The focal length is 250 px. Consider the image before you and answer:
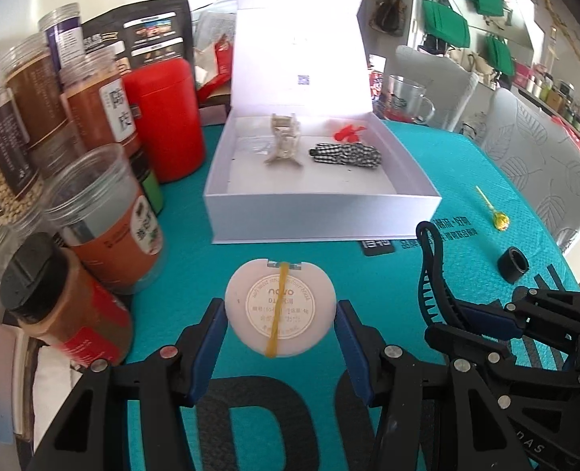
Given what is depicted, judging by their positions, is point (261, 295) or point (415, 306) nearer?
point (261, 295)

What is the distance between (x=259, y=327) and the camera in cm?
10.4

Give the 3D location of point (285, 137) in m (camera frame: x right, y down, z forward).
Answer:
(-0.005, -0.119, 0.282)

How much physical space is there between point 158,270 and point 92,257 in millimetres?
65

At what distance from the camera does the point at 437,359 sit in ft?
0.514

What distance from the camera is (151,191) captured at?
226 mm

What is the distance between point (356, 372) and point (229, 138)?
293 mm

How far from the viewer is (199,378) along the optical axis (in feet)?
0.224

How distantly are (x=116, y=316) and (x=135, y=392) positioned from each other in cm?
11.3

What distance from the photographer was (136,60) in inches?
9.21

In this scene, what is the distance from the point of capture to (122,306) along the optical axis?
0.155 metres

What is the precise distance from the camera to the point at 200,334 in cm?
8.5

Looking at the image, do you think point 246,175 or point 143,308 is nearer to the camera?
point 143,308

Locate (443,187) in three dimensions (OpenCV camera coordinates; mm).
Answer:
(228, -71, 311)

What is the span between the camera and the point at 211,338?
0.283 feet

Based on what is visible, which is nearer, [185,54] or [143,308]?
[143,308]

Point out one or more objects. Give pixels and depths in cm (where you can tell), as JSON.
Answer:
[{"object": "lollipop", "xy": [498, 217]}, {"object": "open box", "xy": [319, 213], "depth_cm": 20.7}, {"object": "white compact", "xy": [281, 308], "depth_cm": 11.0}]

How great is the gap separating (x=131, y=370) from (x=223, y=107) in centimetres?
42.2
